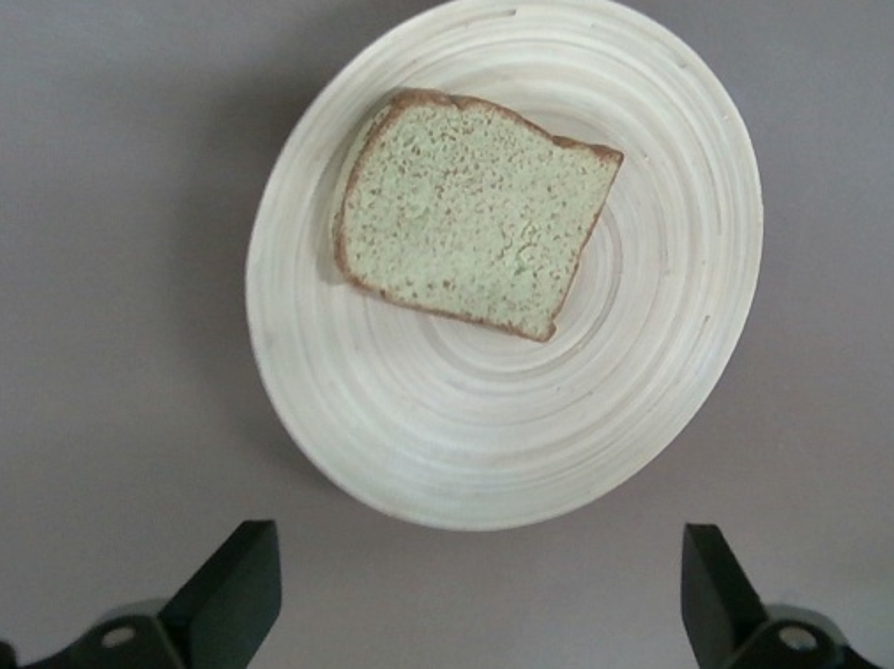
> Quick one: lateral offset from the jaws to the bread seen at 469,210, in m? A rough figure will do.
0.02 m to the left
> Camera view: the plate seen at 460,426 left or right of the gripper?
left
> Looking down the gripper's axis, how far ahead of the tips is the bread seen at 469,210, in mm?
193 mm
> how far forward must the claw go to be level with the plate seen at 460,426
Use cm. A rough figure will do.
25 cm
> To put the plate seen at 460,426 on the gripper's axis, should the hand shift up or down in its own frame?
down
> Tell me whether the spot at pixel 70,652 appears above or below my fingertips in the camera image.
below
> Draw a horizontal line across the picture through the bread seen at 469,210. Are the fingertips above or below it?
below
